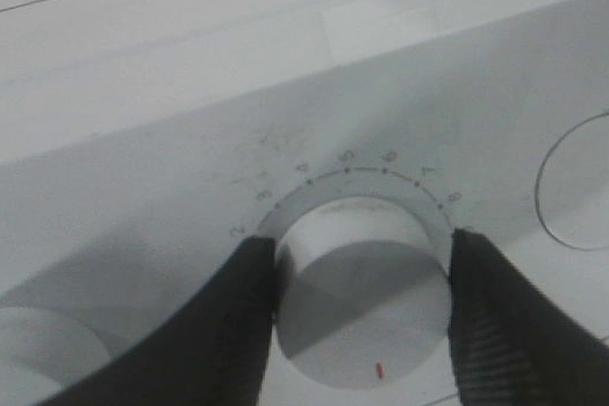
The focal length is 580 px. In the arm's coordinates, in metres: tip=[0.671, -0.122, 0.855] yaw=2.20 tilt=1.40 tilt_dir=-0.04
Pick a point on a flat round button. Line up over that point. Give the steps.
Flat round button: pixel (603, 179)
Spot straight below the gripper: (361, 279)
Gap right in the image ≈ -0.008 m, ignoring height (the point only appears right of the landing spot because of the viewpoint)
Gap up in the image ≈ -0.010 m, ignoring height (the point only appears above the landing spot because of the viewpoint)
Image right, in the arm's axes = (cos(yaw), sin(yaw)) = (cos(2.20), sin(2.20)) = (-0.589, 0.808)
Image up, in the arm's axes = (-sin(yaw), cos(yaw)) = (-0.808, -0.589)
Move = gap right × image right + gap up × image up = -0.008 × (-0.589, 0.808) + (-0.010) × (-0.808, -0.589) = (0.013, -0.001) m
Target = tip + move = (0.671, -0.122) + (0.013, -0.001) = (0.684, -0.123) m
Distance to move = √(0.013² + (-0.001)²) = 0.013 m
Lined up before the move (within 0.02 m)? 0.013 < 0.02, so yes
